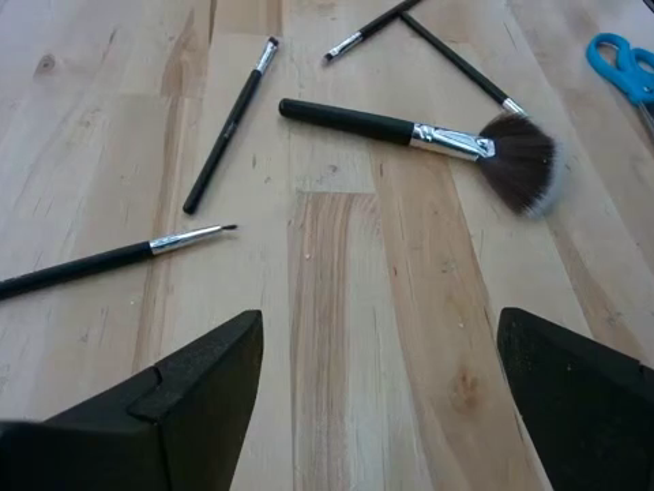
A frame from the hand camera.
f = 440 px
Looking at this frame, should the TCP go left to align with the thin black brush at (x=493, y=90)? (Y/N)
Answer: N.
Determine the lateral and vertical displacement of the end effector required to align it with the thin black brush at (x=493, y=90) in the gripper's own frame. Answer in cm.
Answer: Right 8.2 cm, then up 5.5 cm.
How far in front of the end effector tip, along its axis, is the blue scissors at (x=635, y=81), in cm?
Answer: Approximately 21.8 cm.
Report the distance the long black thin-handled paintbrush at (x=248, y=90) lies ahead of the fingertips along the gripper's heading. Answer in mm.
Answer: Approximately 154 mm.
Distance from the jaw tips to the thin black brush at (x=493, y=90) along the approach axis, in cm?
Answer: Approximately 19.0 cm.
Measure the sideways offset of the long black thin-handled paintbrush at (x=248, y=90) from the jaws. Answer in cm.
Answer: Left 6.1 cm.
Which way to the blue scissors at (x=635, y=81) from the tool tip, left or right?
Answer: Right.
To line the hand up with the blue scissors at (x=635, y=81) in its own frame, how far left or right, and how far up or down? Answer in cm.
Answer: Right 18.6 cm, then up 6.2 cm.
